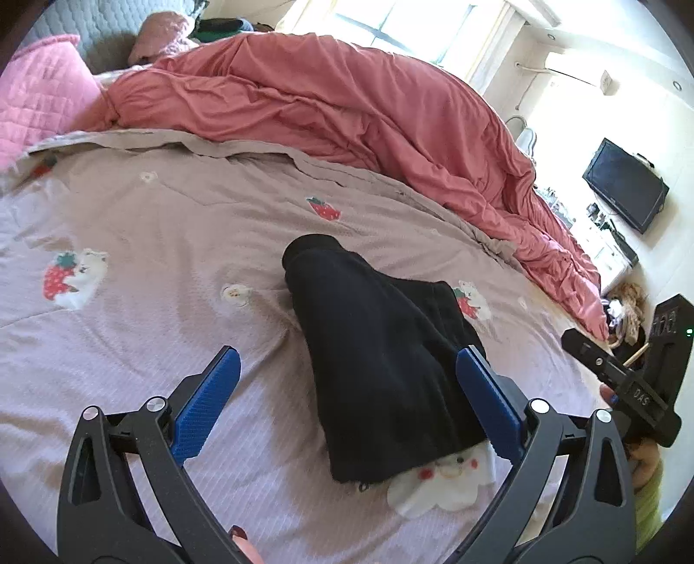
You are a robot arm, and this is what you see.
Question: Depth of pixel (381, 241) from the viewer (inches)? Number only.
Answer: 17.8

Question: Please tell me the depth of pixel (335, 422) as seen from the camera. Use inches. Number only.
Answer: 6.6

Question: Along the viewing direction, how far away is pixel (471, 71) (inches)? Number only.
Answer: 80.1

